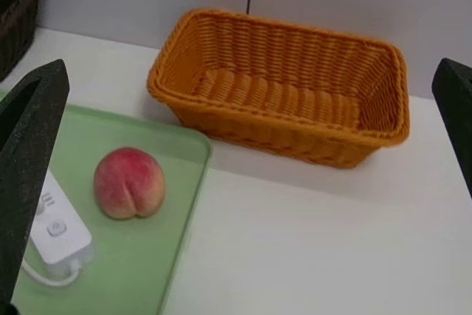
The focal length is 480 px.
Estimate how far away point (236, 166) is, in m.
0.563
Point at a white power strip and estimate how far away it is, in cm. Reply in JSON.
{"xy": [60, 235], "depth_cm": 44.8}
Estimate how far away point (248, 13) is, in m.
0.661
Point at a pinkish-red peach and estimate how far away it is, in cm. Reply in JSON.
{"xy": [130, 176], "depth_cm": 45.7}
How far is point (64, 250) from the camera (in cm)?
43.7
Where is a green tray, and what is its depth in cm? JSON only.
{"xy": [103, 311], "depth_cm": 42.7}
